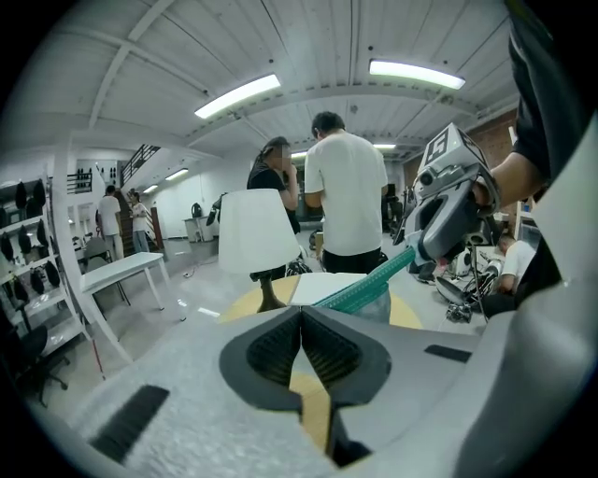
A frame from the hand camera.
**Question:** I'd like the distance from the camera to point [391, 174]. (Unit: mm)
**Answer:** approximately 4645 millimeters

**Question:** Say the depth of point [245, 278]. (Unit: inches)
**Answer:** approximately 87.2 inches

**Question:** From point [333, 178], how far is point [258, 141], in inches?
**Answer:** approximately 147.4 inches

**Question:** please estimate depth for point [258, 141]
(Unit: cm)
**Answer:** approximately 334.6 centimeters

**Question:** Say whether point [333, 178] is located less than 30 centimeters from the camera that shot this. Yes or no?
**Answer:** no

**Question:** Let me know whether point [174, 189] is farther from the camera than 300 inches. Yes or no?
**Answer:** no

